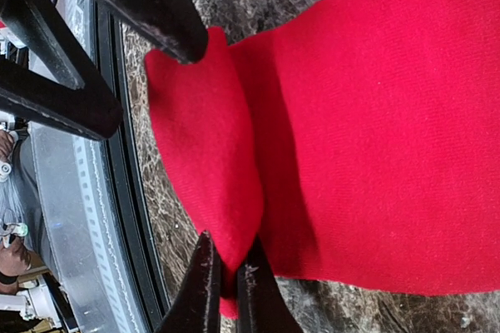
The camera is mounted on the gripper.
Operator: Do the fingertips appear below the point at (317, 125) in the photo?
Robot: yes
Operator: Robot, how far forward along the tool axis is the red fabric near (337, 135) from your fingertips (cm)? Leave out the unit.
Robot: 0.9
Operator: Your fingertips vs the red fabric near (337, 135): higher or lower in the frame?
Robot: lower
